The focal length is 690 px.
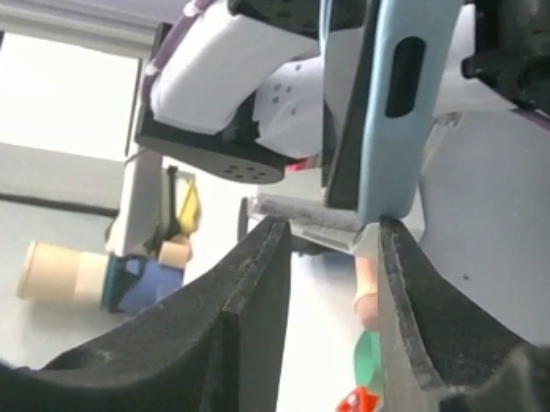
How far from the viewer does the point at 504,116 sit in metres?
0.642

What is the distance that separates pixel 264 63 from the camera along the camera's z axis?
0.394 meters

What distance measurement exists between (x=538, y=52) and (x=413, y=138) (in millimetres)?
259

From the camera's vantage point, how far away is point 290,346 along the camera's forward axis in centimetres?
274.9

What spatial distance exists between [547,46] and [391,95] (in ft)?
0.881

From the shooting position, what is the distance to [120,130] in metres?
3.377

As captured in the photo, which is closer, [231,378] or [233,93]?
[231,378]

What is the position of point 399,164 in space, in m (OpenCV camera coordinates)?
(0.022, -0.007, 0.120)

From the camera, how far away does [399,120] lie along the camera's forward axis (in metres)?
0.111

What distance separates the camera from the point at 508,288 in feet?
1.945

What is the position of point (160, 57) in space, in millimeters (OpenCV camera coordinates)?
(-77, -102, 473)

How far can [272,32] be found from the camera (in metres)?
0.350

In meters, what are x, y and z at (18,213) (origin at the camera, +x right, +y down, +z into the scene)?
(-1.177, 0.027, 3.357)

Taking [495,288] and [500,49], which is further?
[495,288]

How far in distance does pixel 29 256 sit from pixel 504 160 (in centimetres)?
258.2

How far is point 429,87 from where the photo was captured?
0.106 m

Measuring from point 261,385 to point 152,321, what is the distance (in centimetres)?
2.7

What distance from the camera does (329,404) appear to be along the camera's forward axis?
2.614 m

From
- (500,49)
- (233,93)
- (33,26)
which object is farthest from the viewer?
(33,26)

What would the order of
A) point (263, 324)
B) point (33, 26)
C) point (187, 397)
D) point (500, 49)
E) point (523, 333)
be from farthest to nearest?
point (33, 26), point (523, 333), point (500, 49), point (263, 324), point (187, 397)

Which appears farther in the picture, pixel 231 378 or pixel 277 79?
pixel 277 79

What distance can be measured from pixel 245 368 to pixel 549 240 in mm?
494
